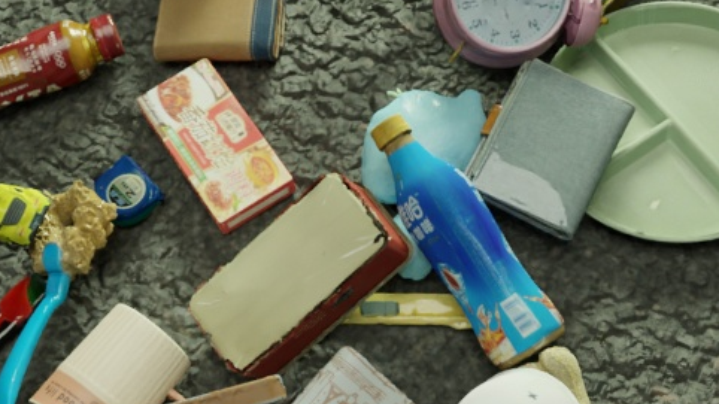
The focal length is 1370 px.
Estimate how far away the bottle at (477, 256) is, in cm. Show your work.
Edges: (379, 121), (534, 354)
Physical span ≈ 22.2 cm
Apparent span = √((534 − 379)² + (354 − 121)²) = 280 px
Distance = focal length × physical span / apparent span = 1370 × 22.2 / 280 = 108.6 cm
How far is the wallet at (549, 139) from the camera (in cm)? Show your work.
Edges: (578, 79), (511, 215)
Physical span ≈ 12.4 cm
Apparent span = √((578 − 511)² + (215 − 79)²) = 152 px
Distance = focal length × physical span / apparent span = 1370 × 12.4 / 152 = 111.8 cm
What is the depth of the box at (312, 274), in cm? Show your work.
Edges: (215, 353), (381, 206)
Physical span ≈ 17.5 cm
Apparent span = √((381 − 215)² + (353 − 206)²) = 222 px
Distance = focal length × physical span / apparent span = 1370 × 17.5 / 222 = 108.0 cm
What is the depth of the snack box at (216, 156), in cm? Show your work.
Edges: (170, 76), (261, 213)
Physical span ≈ 14.4 cm
Apparent span = √((261 − 170)² + (213 − 76)²) = 164 px
Distance = focal length × physical span / apparent span = 1370 × 14.4 / 164 = 120.3 cm
